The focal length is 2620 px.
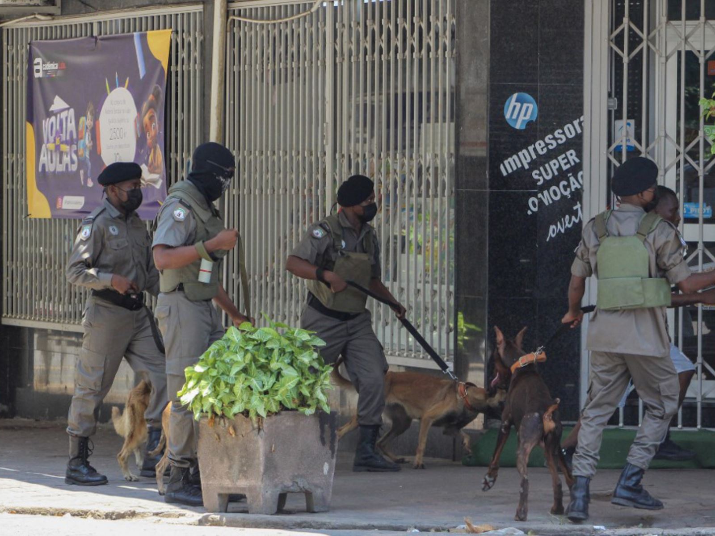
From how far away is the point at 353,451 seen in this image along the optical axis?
64.8 feet

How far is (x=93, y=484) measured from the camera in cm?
1653

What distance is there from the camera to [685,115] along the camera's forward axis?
18.4 metres

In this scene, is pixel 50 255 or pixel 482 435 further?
pixel 50 255

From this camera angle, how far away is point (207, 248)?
46.7 feet

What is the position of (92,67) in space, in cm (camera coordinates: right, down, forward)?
(-231, -175, 2284)

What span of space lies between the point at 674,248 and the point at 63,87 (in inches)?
417

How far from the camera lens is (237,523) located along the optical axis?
13843mm

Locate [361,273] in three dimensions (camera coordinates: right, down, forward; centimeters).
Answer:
(3, 3, 1775)

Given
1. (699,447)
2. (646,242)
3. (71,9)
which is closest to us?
(646,242)

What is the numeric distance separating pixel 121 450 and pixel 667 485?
138 inches

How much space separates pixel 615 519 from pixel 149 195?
8.74 metres

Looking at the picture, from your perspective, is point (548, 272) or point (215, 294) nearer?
point (215, 294)

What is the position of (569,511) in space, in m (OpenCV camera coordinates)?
(1.11, 1.27, 13.69)

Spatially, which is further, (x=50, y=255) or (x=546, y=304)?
(x=50, y=255)

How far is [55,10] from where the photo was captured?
23.4 meters

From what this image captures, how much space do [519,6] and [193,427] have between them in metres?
4.57

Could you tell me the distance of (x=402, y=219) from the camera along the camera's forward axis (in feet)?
62.7

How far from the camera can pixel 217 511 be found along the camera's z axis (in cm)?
1430

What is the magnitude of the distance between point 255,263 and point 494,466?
6982mm

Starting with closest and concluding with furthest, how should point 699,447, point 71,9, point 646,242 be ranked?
point 646,242, point 699,447, point 71,9

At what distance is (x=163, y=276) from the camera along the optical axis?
1491cm

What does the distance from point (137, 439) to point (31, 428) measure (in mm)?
6301
